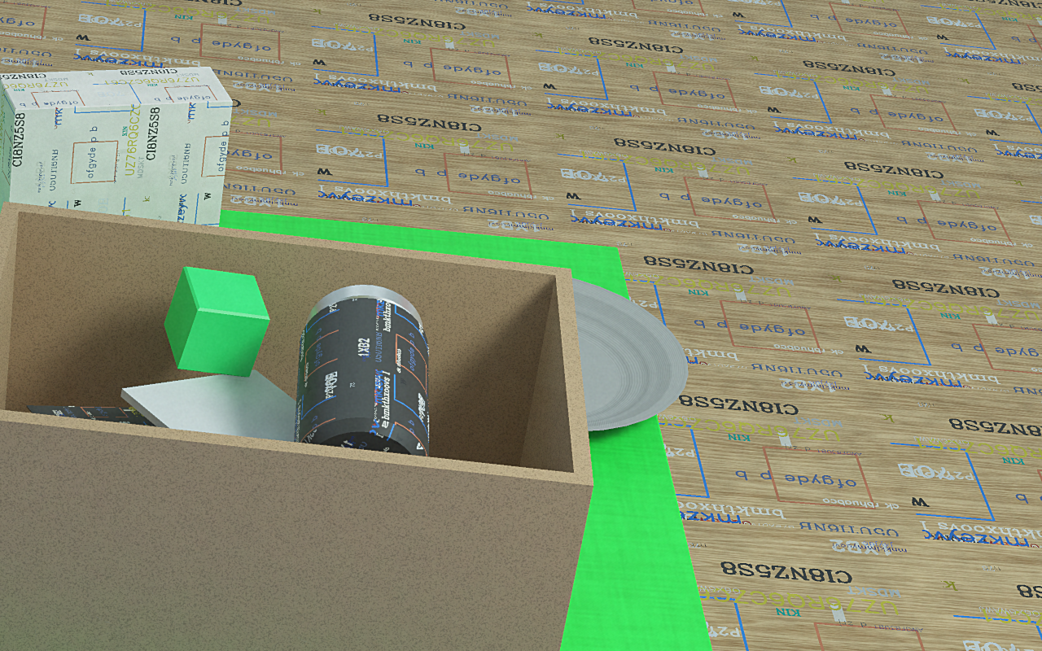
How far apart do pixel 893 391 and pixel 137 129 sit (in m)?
1.733

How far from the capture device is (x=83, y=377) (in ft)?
5.917

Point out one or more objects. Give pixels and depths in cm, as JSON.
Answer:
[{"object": "jar", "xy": [364, 373], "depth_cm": 160.4}]

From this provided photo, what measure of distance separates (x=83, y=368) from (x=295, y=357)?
5.68 inches

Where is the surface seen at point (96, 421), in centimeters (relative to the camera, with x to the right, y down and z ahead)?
(-24.7, 5.6, 153.9)

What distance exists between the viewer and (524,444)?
183.9cm

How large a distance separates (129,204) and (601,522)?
1.410 feet

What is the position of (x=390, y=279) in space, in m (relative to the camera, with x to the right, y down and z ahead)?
(-0.088, -0.031, 1.773)

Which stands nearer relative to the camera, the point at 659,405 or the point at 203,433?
the point at 203,433

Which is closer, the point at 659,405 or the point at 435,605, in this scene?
the point at 435,605

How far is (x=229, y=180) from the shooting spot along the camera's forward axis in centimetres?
370.8

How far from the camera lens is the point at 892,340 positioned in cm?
361.0

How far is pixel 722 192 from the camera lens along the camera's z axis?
3.915 metres

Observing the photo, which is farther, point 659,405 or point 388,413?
point 659,405

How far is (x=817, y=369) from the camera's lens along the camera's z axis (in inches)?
138.25

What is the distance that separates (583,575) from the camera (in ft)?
6.114

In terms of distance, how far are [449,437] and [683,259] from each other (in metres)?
1.906

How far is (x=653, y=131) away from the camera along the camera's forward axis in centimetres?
405.7
